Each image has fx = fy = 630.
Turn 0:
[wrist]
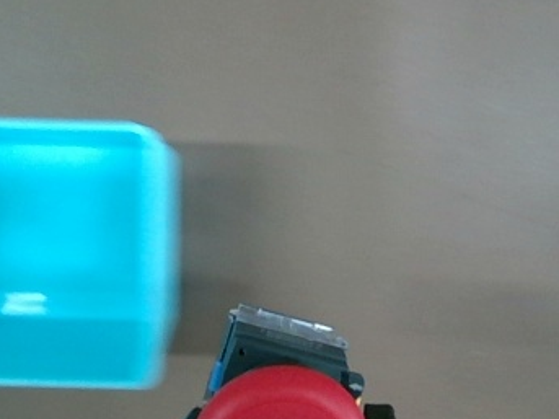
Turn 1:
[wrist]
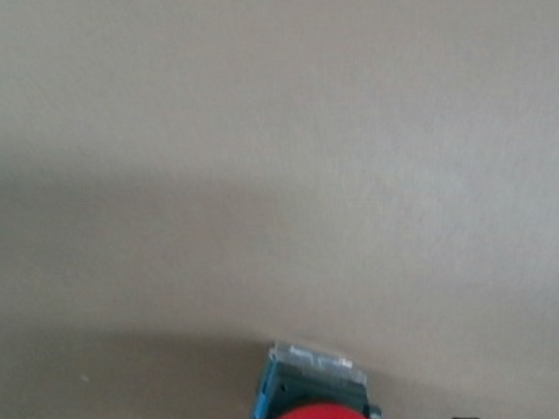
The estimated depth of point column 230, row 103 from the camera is 0.233 m.
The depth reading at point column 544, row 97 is 0.235 m.
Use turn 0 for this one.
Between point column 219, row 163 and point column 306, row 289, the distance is 0.079 m.
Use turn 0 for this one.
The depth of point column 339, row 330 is 0.330 m.
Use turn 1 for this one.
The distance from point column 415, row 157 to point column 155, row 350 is 0.120 m.
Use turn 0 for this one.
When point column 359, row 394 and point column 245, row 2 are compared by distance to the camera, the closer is point column 359, row 394.
